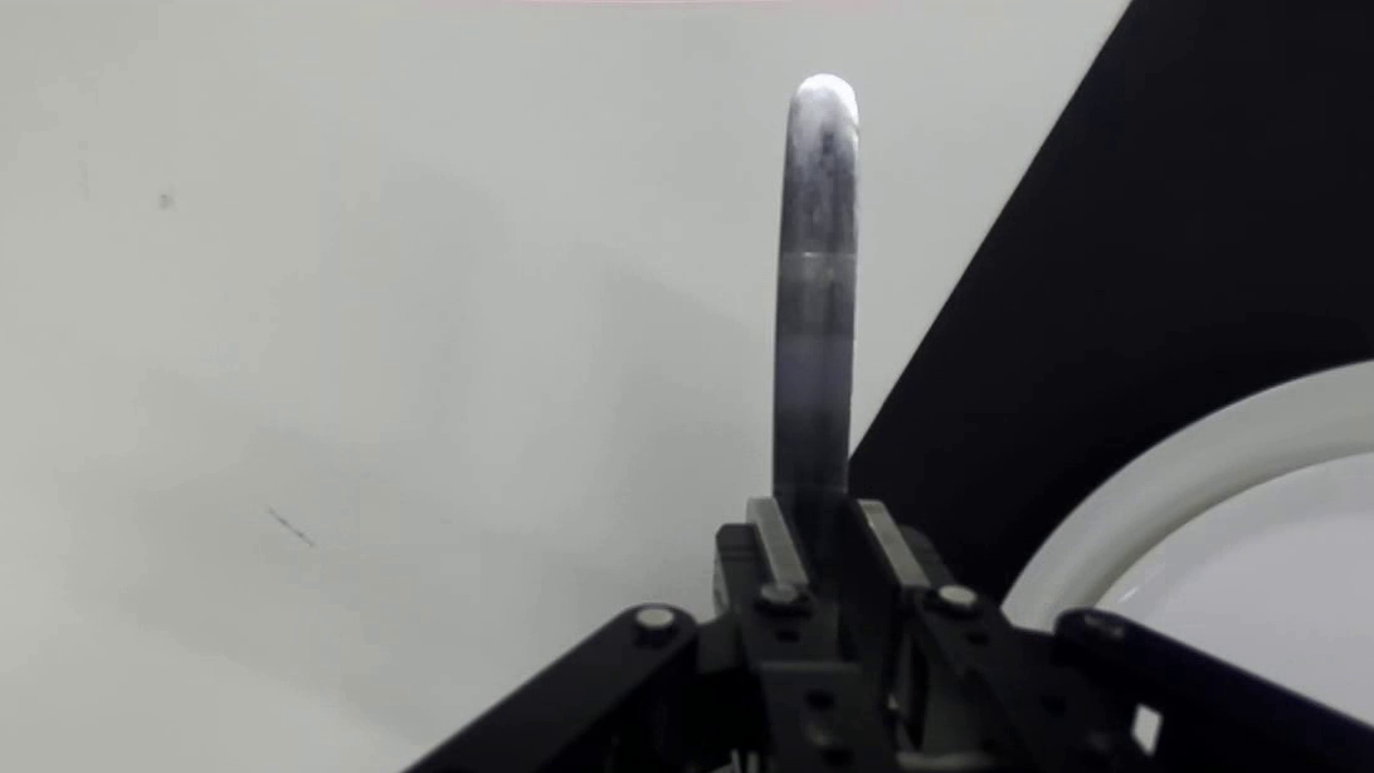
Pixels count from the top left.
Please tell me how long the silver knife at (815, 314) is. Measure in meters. It's 0.079 m long.
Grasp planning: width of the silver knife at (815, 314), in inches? It measures about 0.6 in.
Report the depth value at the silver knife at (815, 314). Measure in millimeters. Around 163 mm.
